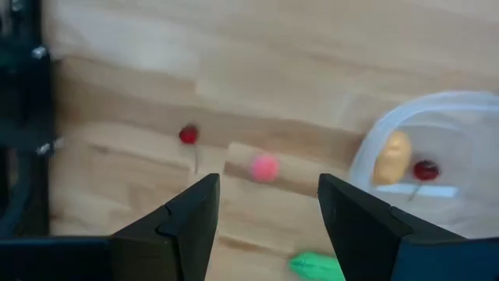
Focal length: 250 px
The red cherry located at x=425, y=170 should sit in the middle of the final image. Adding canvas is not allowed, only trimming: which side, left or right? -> left
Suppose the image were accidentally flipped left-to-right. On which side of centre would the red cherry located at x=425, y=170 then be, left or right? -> left
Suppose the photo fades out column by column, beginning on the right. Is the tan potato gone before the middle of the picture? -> yes
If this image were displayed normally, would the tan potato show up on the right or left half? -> right
